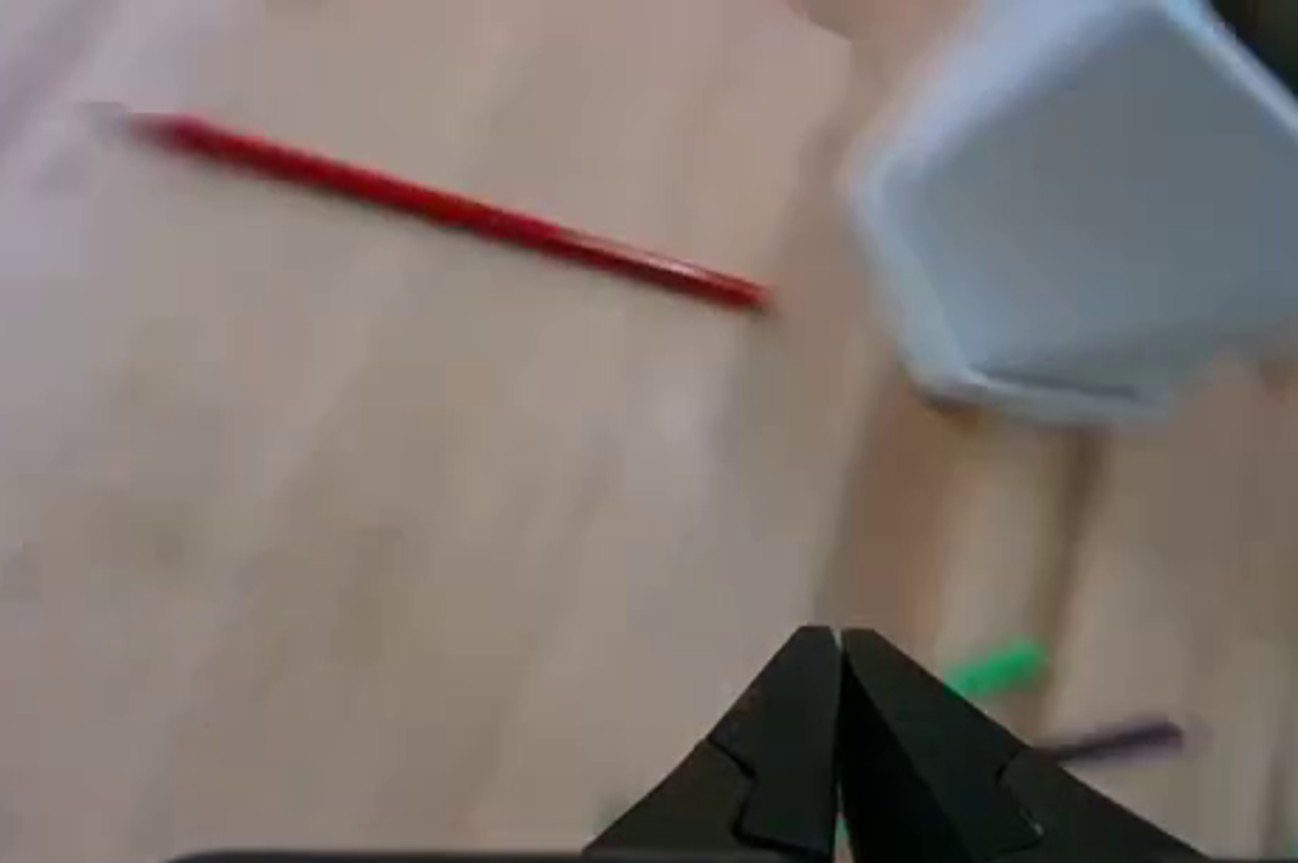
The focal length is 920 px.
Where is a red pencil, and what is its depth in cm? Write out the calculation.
Position in the image: (182, 131)
Edge pixels: (125, 114), (766, 303)
Size in the image = sqrt((766 - 125)**2 + (303 - 114)**2) = 668 px
Actual size ~ 16.9 cm
Depth = focal length * actual size / size in the image = 920 * 16.9 / 668 = 23.3 cm
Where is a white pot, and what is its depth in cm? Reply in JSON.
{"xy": [1121, 212], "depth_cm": 19.6}
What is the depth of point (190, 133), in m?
0.224
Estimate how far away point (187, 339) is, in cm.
21.7
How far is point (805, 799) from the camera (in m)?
0.066
